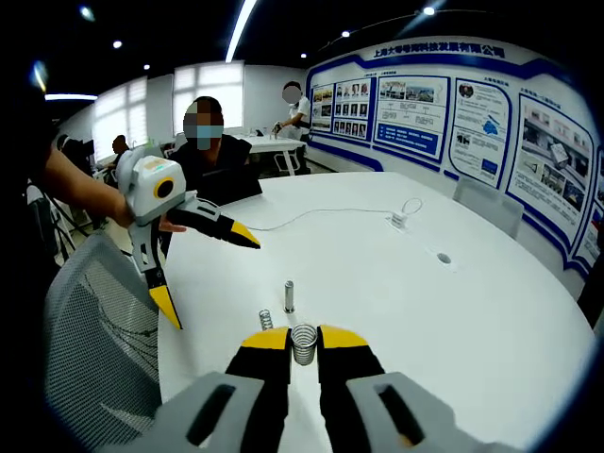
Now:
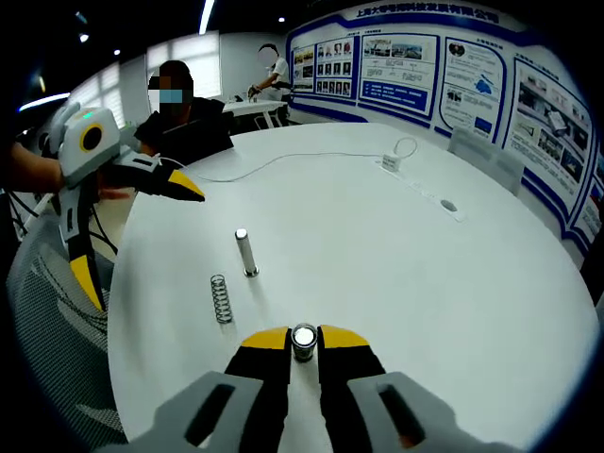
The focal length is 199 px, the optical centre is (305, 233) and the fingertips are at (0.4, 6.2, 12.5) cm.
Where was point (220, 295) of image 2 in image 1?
[267, 325]
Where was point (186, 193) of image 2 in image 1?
[245, 241]
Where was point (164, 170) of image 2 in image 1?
[226, 220]
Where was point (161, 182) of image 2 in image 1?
[224, 230]
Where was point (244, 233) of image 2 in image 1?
[291, 283]
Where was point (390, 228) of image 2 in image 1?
[394, 281]
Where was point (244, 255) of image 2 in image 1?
[288, 297]
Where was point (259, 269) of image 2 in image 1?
[295, 307]
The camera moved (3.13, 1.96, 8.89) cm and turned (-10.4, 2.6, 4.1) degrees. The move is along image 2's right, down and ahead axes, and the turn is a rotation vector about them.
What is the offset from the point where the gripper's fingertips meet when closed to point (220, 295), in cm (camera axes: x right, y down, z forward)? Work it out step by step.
In image 1: (267, 325)
Lens distortion: too large to triangulate
Depth ≈ 17.6 cm
Right of the camera ≈ -8.3 cm
Down from the camera ≈ 6.1 cm
From the fingertips = (right, down, depth) − fingertips = (-8.3, 6.1, 17.6) − (0.4, 6.2, 12.5) = (-8.7, -0.1, 5.1) cm
Between the fingers? no
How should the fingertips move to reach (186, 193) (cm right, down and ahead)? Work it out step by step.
In image 1: (245, 241)
Lens distortion: too large to triangulate
Depth ≈ 18.2 cm
Right of the camera ≈ -12.7 cm
Down from the camera ≈ -4.3 cm
From the fingertips = (right, down, depth) − fingertips = (-12.7, -4.3, 18.2) − (0.4, 6.2, 12.5) = (-13.1, -10.5, 5.7) cm
Between the fingers? no
